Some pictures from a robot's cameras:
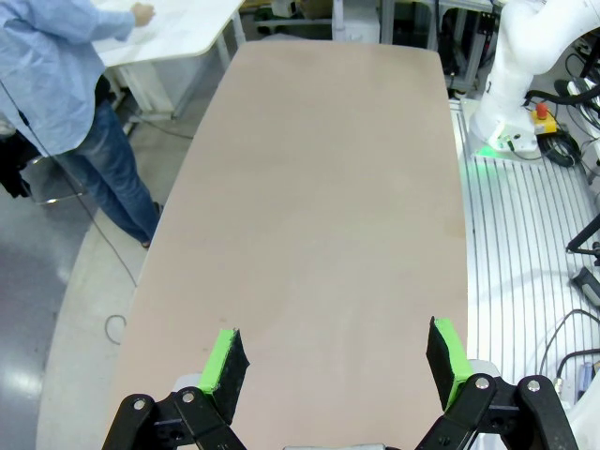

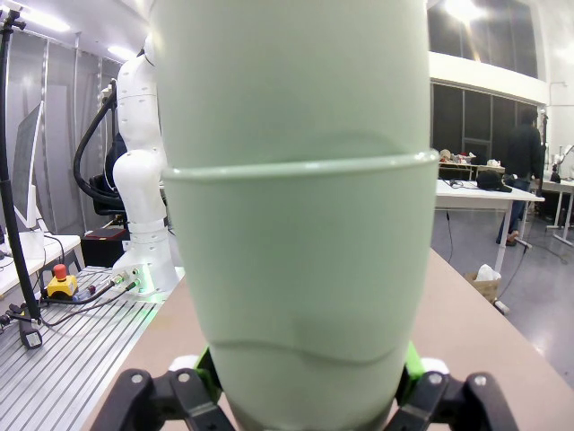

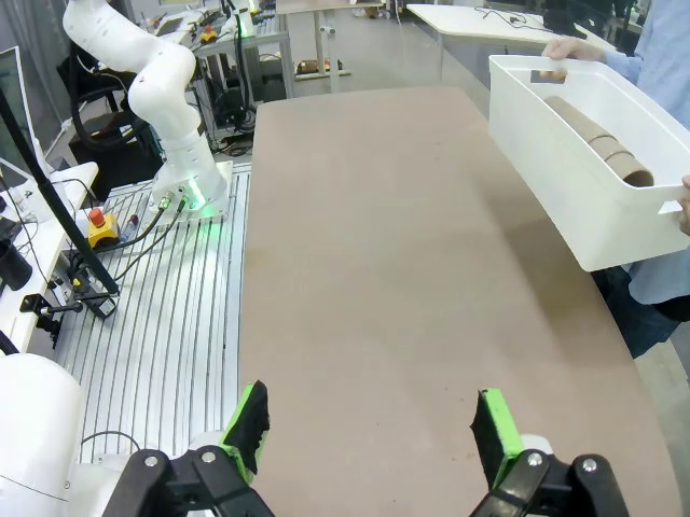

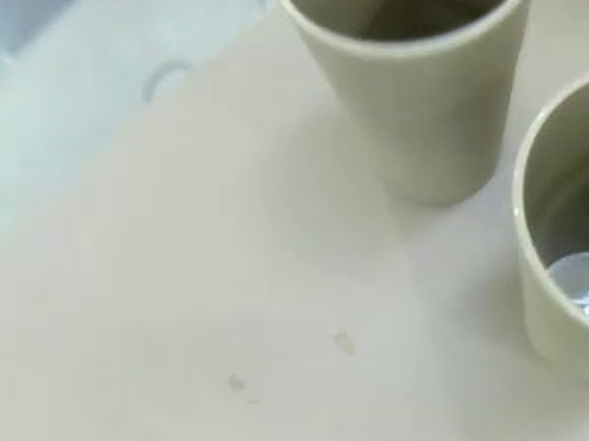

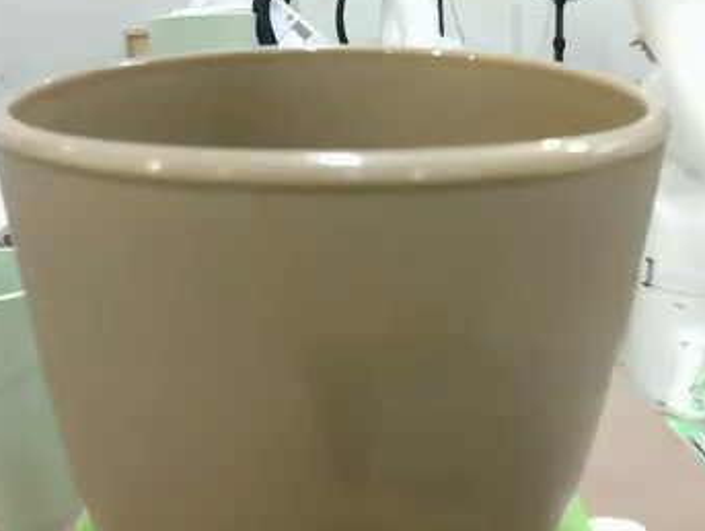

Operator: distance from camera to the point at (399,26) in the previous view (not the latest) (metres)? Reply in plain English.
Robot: It's about 0.314 m away.
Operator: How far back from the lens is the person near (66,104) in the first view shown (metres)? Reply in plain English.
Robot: Close to 0.780 m.
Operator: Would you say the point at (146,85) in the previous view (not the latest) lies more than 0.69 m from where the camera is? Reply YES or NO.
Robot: YES.
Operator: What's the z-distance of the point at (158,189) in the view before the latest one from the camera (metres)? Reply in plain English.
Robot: 0.404 m, roughly.
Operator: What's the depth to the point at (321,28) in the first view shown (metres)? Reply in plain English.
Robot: Approximately 2.384 m.
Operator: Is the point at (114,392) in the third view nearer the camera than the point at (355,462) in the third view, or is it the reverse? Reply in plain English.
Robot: That's the point at (355,462) in the third view.
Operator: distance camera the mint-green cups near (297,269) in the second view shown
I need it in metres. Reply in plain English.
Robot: 0.067 m.
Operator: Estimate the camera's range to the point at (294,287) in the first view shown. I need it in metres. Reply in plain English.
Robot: Depth: 0.570 m.
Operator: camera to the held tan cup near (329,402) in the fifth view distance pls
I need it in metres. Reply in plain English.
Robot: I'd say 0.064 m.
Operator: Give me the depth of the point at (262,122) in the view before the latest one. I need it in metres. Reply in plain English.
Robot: 0.401 m, roughly.
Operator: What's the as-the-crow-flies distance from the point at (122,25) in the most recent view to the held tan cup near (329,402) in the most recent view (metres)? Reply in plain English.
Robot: They're about 3.562 m apart.
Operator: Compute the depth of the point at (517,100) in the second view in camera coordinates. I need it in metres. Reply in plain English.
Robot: Somewhere near 5.205 m.
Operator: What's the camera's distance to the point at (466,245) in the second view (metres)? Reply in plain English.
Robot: The depth is 3.378 m.
